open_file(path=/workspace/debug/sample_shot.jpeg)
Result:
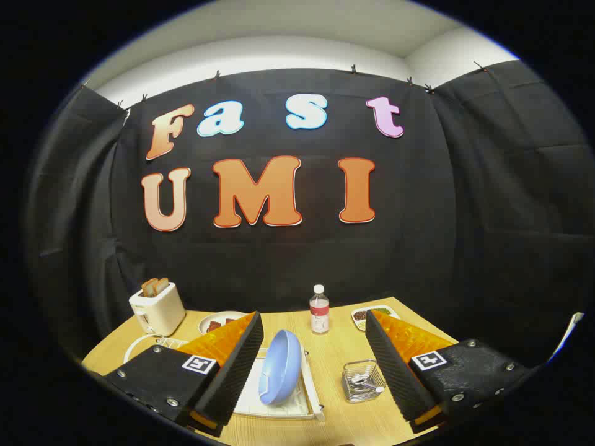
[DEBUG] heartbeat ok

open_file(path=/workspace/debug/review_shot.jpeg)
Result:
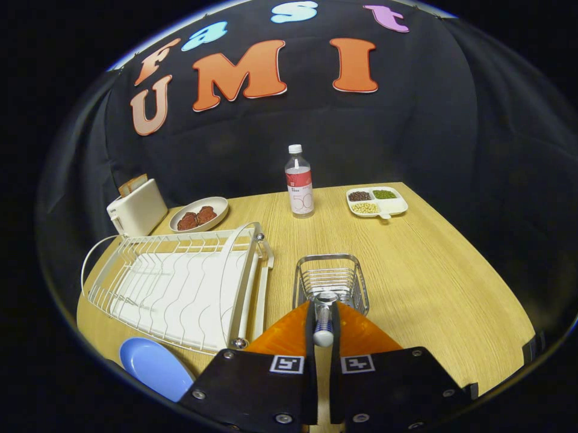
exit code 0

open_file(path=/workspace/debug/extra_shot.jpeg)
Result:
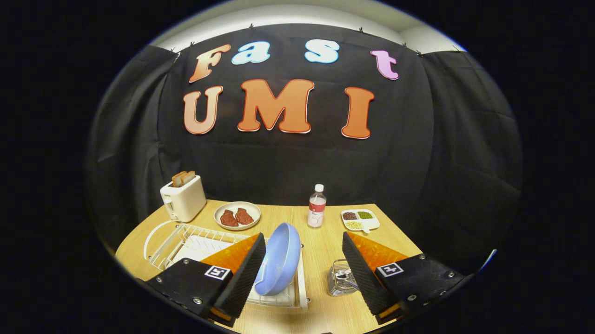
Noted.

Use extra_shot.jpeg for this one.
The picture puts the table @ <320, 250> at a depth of 41cm.
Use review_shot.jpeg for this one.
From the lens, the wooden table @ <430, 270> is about 25cm away.
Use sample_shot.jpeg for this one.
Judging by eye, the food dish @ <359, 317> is 57cm from the camera.
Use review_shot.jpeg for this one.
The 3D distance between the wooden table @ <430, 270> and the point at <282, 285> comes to 24cm.
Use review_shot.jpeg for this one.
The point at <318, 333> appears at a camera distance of 9cm.
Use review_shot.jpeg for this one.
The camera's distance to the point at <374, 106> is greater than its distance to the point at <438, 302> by 32cm.
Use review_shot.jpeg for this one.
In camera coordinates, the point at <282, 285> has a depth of 29cm.
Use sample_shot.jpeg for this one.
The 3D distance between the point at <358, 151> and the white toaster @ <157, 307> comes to 96cm.
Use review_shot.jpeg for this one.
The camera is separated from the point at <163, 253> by 42cm.
